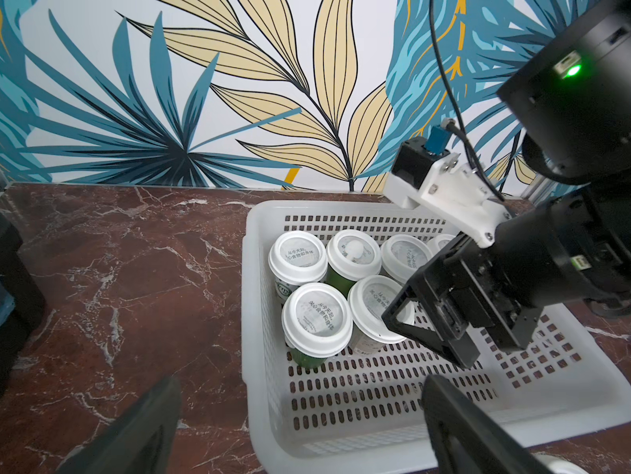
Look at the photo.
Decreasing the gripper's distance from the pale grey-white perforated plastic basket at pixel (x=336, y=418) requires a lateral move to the right.
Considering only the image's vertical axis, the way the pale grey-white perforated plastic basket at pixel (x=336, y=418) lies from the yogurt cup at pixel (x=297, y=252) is down.
